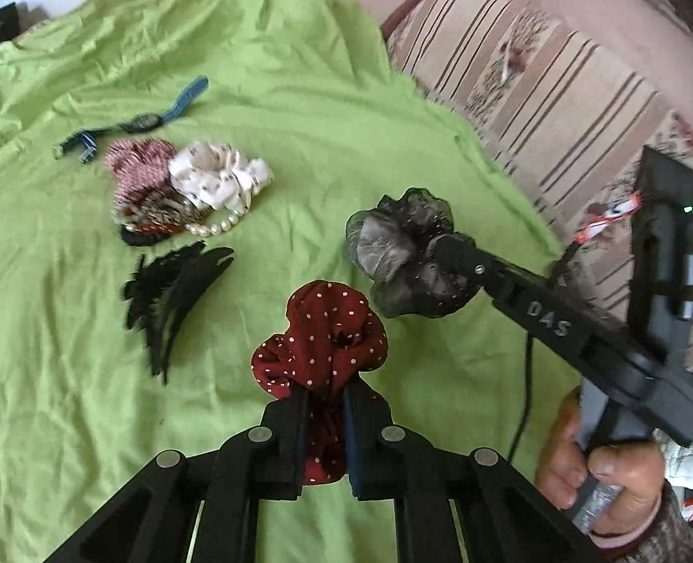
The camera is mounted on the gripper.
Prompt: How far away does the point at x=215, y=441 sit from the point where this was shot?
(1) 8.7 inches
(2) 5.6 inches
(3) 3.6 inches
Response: (2)

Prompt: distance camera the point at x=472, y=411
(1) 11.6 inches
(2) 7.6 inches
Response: (2)

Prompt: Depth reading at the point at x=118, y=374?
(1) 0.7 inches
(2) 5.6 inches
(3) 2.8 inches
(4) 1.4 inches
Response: (2)

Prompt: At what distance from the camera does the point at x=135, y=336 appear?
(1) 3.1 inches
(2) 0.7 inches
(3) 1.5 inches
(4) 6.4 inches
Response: (4)

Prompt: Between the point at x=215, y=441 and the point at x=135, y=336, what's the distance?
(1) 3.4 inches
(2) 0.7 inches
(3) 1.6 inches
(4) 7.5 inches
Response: (1)

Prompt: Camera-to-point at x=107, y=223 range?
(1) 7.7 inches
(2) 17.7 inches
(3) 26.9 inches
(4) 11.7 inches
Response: (1)

